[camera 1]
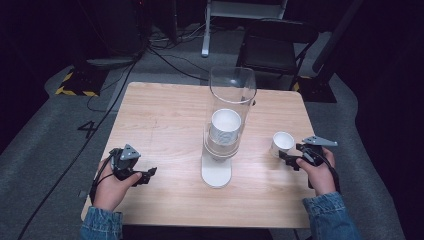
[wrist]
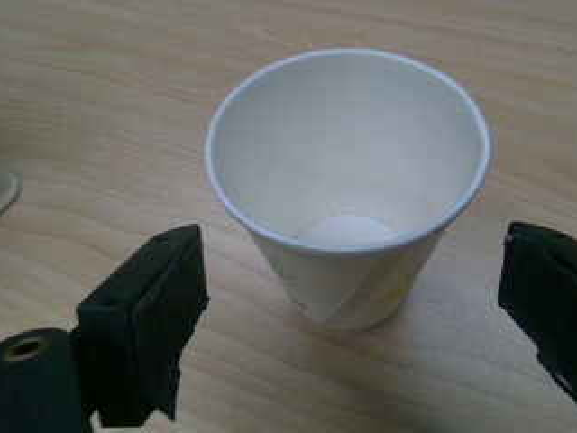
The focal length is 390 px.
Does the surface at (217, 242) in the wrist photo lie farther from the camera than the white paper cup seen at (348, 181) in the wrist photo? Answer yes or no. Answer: yes
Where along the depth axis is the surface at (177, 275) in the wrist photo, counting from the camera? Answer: It's about 8.3 centimetres away.
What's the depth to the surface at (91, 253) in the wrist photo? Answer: 19.0 centimetres.
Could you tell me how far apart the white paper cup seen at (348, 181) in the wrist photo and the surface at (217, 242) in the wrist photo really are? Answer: ~6.9 centimetres
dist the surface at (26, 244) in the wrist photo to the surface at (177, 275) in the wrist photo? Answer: It comes to 15.6 centimetres.
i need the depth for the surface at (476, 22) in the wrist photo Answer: Its depth is about 25.6 centimetres.
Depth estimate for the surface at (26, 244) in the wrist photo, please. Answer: Somewhere near 19.9 centimetres.
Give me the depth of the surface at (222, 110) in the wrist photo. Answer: Depth: 11.2 centimetres.
